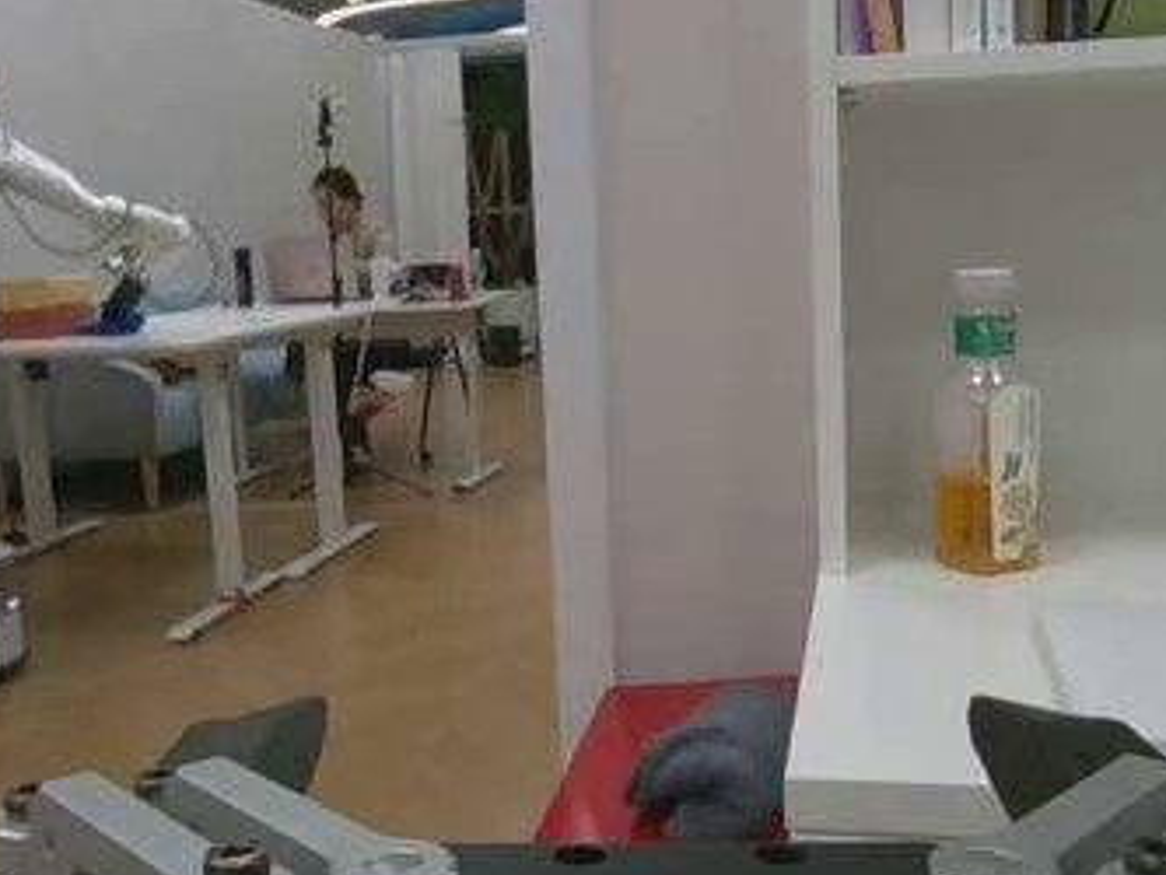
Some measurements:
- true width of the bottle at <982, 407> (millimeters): 63
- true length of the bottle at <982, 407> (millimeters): 199
